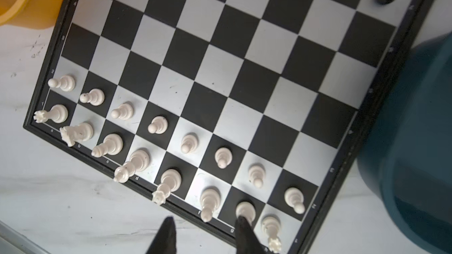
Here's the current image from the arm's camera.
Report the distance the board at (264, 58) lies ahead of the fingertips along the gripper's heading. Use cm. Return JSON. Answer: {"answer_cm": 14}
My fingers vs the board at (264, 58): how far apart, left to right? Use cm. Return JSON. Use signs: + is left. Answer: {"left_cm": -6}
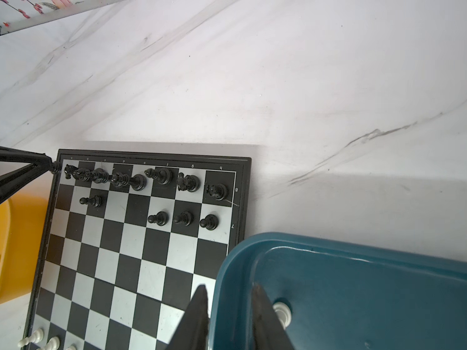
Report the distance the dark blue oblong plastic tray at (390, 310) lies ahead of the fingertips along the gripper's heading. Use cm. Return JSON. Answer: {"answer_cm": 5}
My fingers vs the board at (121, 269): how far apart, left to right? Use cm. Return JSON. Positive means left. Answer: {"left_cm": 13}
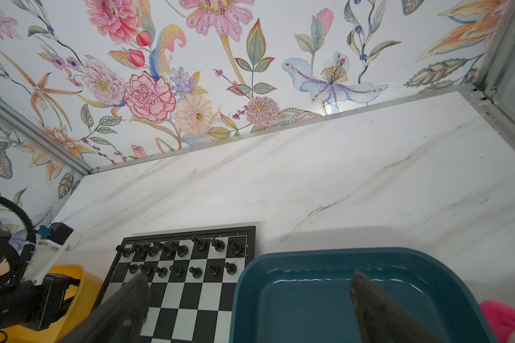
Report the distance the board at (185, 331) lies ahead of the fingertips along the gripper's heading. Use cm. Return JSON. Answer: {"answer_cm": 11}
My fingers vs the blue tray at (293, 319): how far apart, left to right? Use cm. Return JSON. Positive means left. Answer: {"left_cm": -6}
